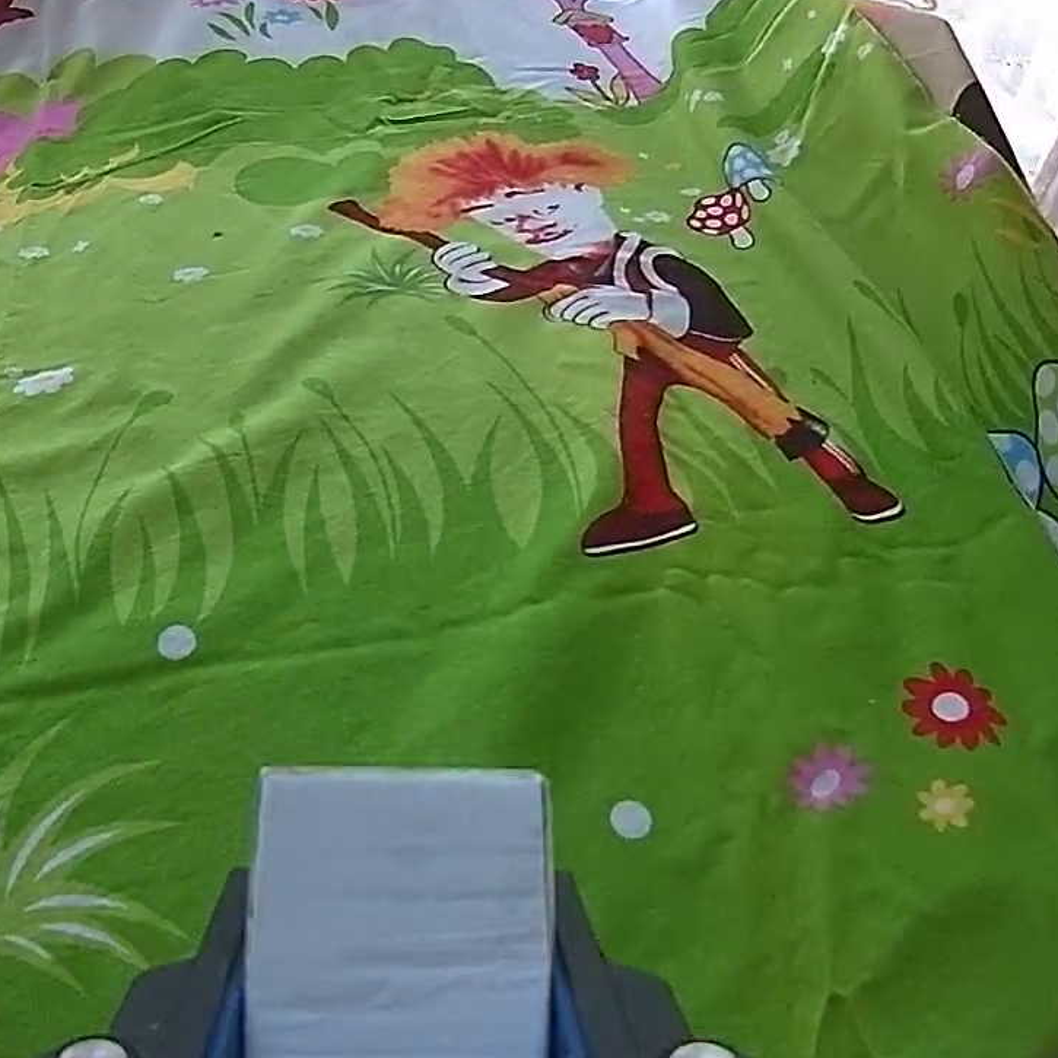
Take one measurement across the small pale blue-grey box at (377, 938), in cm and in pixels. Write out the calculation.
Actual size: about 3.4 cm
Endpoints: (247, 936), (552, 942)
Size in pixels = sqrt((552 - 247)^2 + (942 - 936)^2) = 305 px
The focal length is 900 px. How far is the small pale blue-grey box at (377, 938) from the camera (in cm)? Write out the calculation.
Distance = focal length * actual size / size in pixels = 900 * 3.4 / 305 = 10.0 cm
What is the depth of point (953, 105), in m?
0.26
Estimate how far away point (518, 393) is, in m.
0.28
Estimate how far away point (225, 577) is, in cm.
23.9
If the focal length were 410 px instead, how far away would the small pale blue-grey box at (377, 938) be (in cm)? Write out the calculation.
Distance = focal length * actual size / size in pixels = 410 * 3.4 / 305 = 4.6 cm
